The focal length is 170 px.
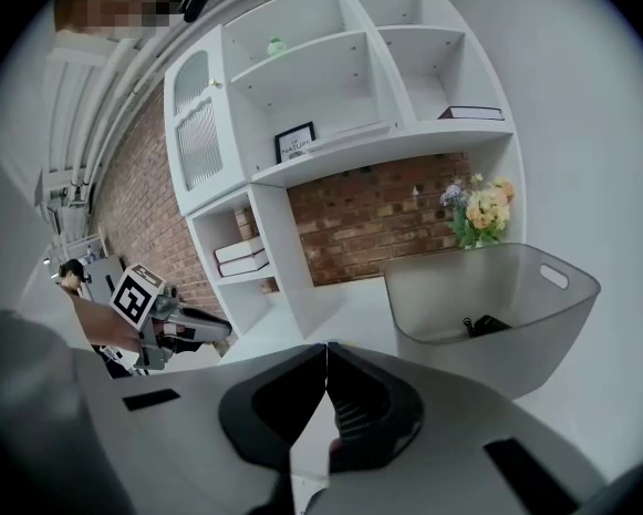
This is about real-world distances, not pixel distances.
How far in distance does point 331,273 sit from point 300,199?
0.35m

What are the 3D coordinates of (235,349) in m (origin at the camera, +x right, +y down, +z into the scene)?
(-0.326, 0.342, 0.543)

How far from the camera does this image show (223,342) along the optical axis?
3.857 ft

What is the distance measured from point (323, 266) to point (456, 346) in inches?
25.43

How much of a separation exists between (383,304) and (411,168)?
0.53 m

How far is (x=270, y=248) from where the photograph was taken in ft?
1.47

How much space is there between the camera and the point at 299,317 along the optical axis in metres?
0.53

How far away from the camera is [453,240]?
23.26 inches

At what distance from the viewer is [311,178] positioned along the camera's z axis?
1.870 ft

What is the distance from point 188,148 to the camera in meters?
0.40

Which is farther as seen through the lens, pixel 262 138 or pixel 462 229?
pixel 262 138

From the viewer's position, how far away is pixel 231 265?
540 mm

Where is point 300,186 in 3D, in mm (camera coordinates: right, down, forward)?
(-89, -296, 670)

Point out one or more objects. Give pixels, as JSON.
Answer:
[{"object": "box", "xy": [493, 309]}]

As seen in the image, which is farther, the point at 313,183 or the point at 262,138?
the point at 313,183

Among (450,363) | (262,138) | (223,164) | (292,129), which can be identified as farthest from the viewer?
(292,129)

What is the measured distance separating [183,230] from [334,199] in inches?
38.53

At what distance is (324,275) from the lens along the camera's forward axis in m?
0.77
